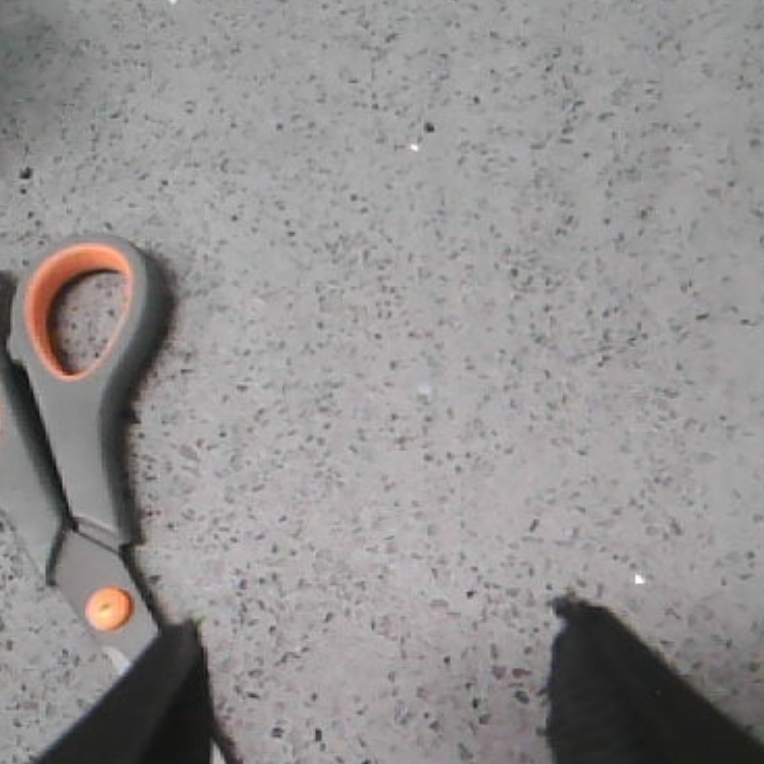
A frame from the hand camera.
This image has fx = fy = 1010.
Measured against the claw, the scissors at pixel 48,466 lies left.
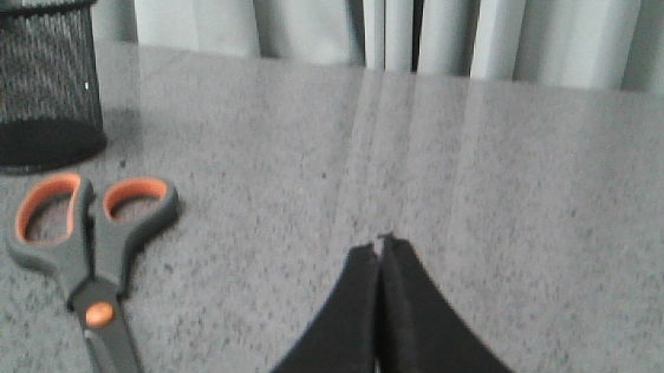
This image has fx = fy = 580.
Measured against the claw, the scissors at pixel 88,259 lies left.
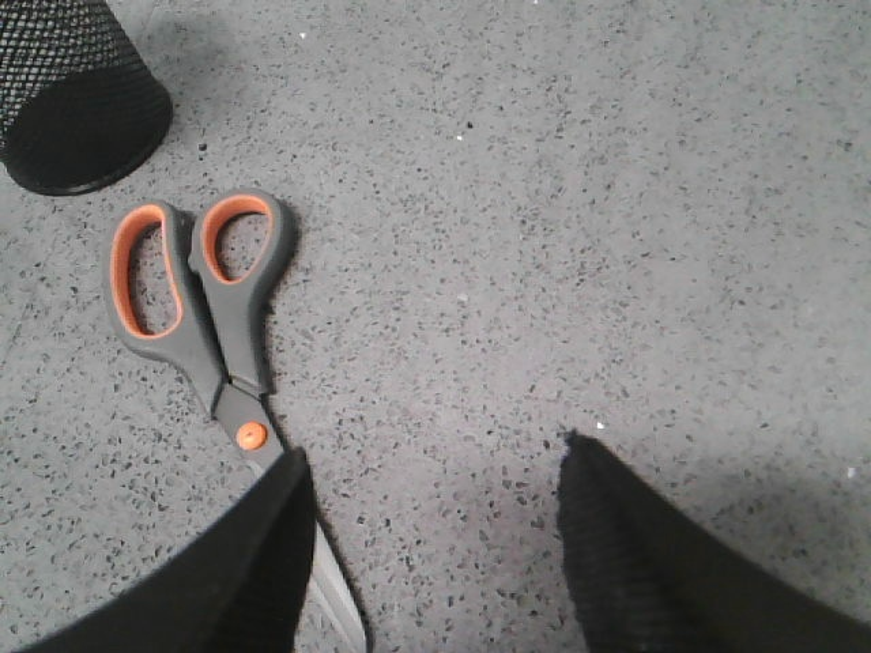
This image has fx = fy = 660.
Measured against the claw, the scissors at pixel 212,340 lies left.
